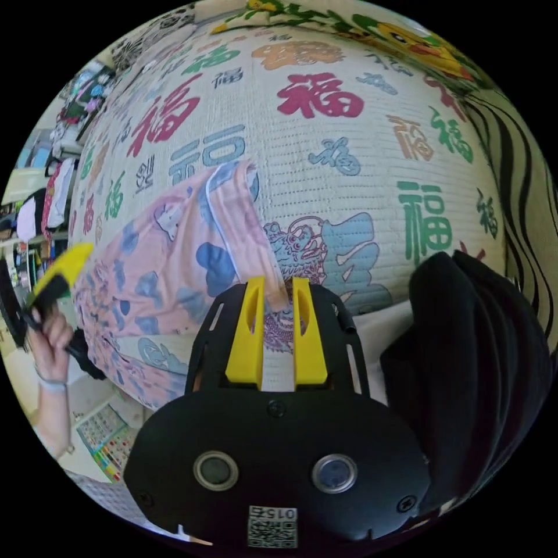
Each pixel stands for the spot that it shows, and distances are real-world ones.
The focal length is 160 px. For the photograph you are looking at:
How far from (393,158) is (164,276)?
1.110 ft

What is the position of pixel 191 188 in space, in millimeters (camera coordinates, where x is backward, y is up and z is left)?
(-178, 125, 114)

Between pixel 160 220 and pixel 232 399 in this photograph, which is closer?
pixel 232 399

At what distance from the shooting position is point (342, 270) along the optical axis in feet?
0.54

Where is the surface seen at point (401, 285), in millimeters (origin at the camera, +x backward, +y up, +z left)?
(-156, -3, -144)

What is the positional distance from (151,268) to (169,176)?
0.14m

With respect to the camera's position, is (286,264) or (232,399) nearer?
(232,399)

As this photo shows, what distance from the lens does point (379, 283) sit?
0.525 feet

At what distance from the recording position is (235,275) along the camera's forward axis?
7.07 inches

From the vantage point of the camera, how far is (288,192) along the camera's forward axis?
159 millimetres

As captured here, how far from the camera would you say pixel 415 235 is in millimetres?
143

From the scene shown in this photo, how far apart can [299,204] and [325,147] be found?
7.9 cm

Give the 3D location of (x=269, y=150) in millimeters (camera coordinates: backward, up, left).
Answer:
(-154, 155, 9)

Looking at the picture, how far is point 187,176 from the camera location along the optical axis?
17.6 centimetres

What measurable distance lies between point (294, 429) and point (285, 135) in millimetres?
246

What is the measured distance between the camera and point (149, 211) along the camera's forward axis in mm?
196

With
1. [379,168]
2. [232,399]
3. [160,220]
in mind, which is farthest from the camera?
[160,220]

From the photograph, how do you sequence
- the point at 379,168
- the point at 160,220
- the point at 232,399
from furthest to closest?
1. the point at 160,220
2. the point at 379,168
3. the point at 232,399

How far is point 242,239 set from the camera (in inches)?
6.80

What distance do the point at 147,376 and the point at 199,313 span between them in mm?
287

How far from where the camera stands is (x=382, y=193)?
0.464ft

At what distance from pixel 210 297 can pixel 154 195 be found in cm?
18.9

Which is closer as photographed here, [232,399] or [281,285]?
[232,399]
